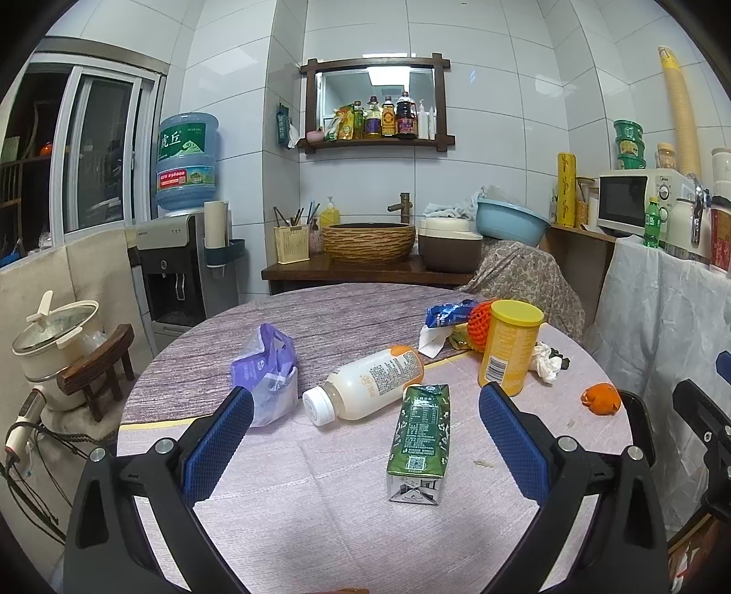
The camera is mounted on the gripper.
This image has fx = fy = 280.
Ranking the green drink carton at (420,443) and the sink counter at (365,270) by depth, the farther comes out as the sink counter.
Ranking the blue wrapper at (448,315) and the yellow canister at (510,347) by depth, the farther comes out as the blue wrapper.
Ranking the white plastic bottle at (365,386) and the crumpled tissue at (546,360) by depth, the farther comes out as the crumpled tissue.
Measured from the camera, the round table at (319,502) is 19.3cm away.
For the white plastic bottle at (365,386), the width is 5.8cm.
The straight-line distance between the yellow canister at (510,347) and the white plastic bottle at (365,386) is 17.4cm.
